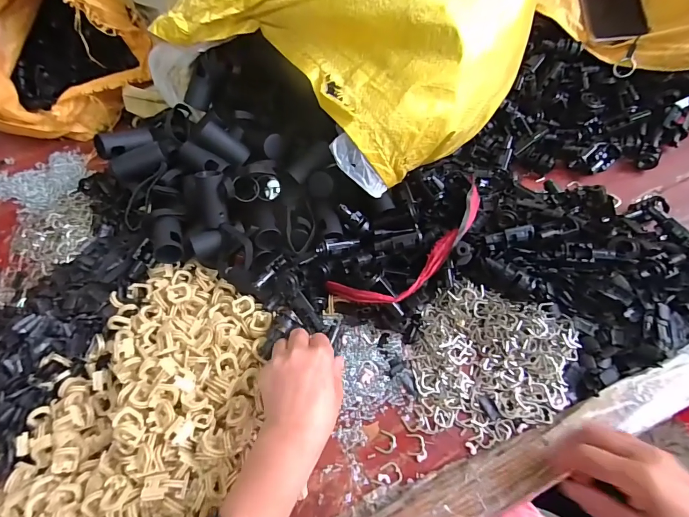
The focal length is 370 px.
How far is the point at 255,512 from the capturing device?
26.3cm

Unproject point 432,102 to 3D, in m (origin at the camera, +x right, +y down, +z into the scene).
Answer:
(0.088, -0.156, 0.364)

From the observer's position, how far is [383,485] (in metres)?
0.357

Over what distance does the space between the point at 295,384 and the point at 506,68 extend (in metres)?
0.395

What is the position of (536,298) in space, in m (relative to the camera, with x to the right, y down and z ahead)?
(0.211, 0.044, 0.414)

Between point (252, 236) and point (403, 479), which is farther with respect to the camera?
point (252, 236)

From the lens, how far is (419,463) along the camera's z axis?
364 mm

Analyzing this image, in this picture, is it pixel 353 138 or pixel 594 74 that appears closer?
pixel 353 138

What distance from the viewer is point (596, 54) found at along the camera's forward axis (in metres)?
0.516

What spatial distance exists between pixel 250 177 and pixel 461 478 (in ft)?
1.213

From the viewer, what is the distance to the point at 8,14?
56.2cm

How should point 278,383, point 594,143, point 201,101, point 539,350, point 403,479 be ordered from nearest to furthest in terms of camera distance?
point 278,383 → point 403,479 → point 539,350 → point 201,101 → point 594,143

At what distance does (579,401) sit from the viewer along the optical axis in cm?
37.3

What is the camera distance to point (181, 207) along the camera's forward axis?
1.461ft

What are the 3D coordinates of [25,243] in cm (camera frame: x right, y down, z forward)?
(-44.1, -2.1, 50.1)

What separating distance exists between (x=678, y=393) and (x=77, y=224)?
71.6 centimetres

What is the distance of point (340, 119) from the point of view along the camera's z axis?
381mm

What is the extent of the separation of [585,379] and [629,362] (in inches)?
1.74

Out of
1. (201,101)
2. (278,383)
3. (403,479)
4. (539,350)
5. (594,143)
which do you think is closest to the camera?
(278,383)

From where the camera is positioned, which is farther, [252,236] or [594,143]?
[594,143]

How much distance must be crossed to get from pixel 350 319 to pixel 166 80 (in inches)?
15.79

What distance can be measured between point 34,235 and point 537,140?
2.336 ft

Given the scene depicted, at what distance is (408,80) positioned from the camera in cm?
36.4
